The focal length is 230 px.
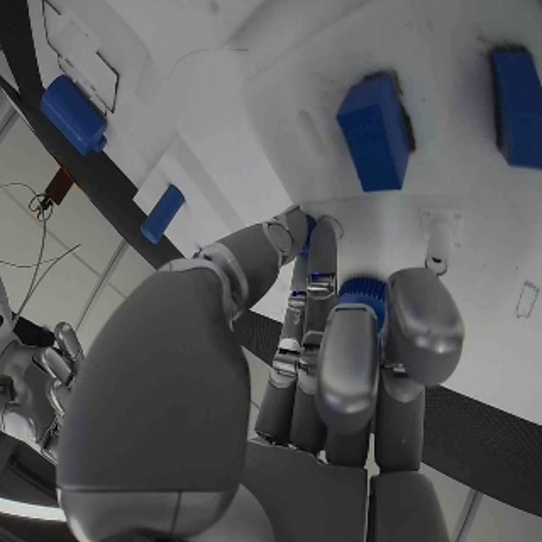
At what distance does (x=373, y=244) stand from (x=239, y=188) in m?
0.084

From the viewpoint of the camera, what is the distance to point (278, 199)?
0.131 metres

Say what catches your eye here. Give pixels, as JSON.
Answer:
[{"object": "small blue peg", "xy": [359, 297]}]

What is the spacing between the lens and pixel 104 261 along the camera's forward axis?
5.238 ft

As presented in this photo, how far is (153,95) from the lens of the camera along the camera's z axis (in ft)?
0.388

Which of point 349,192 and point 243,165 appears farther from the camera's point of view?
point 243,165

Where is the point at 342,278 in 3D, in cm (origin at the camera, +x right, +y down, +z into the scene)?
(5.0, 0.3, 15.6)

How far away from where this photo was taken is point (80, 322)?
148.6 centimetres

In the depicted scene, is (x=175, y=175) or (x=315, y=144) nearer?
(x=315, y=144)

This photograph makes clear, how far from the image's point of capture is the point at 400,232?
0.099m

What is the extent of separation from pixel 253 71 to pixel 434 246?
88 millimetres

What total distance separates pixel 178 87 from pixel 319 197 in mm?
87

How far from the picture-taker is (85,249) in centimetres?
143.7

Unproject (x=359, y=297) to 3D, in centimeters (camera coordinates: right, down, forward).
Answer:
(5.4, 1.2, 13.6)

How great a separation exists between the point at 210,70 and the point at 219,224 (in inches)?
3.79

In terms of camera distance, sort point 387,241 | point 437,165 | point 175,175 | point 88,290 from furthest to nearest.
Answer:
point 88,290 → point 175,175 → point 387,241 → point 437,165

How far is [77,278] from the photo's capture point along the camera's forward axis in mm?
1421

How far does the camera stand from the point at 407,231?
95 millimetres
